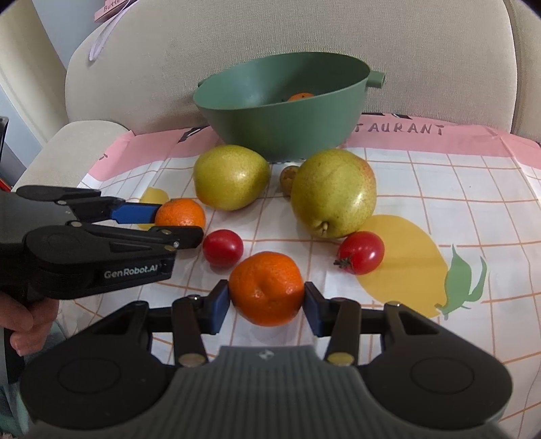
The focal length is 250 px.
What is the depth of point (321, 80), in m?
0.296
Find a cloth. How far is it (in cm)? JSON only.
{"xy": [463, 186], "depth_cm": 18.6}
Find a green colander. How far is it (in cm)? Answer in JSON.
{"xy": [243, 101], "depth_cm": 31.8}
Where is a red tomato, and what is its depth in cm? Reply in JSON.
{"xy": [361, 252], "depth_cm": 15.4}
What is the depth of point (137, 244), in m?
0.126
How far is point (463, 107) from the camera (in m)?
0.258
